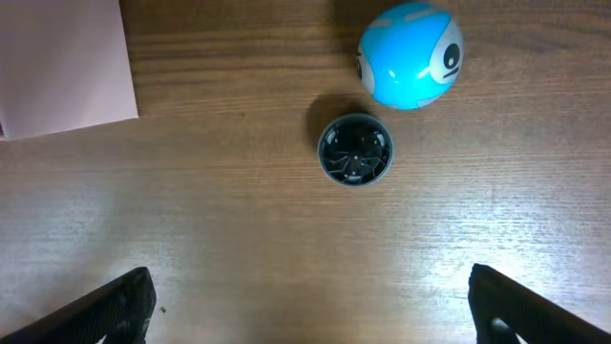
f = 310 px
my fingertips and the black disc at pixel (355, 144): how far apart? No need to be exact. about 13 cm
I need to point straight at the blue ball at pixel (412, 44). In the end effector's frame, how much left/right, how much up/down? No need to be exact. right: 6 cm, up: 6 cm
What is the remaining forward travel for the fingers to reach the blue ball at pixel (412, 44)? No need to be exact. about 10 cm
